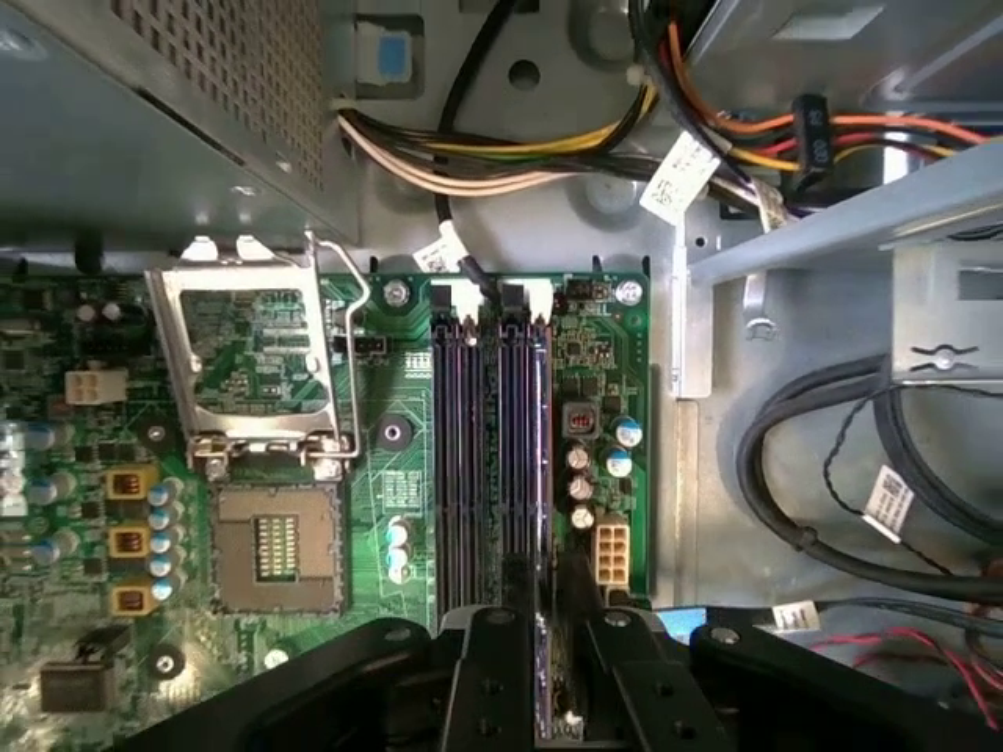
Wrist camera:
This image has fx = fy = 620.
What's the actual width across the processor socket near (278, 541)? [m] 0.040
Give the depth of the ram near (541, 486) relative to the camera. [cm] 16.9
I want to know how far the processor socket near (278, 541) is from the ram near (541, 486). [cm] 8.9
